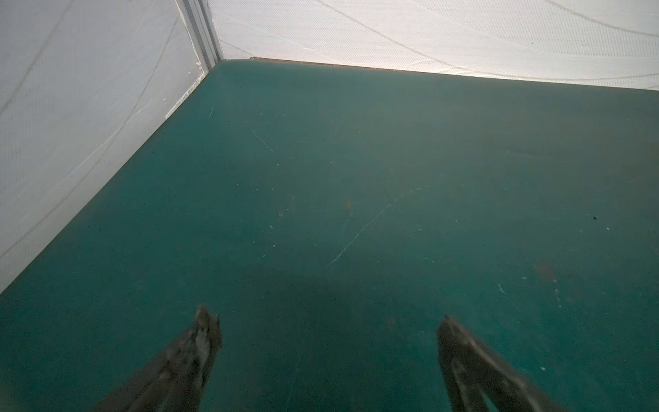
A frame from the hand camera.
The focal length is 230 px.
distance from camera to point x=257, y=104? Measure in mm. Return JSON.
=> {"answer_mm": 324}
Tell me how far it is between point x=378, y=174 and point x=369, y=139. Measure in mm. Return JSON.
=> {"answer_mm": 54}
depth from camera for point x=552, y=208
Measure in mm. Return JSON.
=> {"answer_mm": 208}
what is distance between point x=552, y=208 and point x=214, y=285
Measure in mm. Return JSON.
=> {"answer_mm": 296}
Camera-to-point x=369, y=139 range? Measure in mm. Return JSON.
=> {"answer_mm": 273}
Depth of point x=356, y=88 from the viewer? Measure in mm. Return JSON.
=> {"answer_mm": 342}
need distance point x=356, y=88 to point x=257, y=104
Measure in mm. Return JSON.
=> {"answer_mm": 146}
How far is point x=214, y=285 from where the picture was taken? Measure in mm. Return JSON.
=> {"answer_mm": 177}
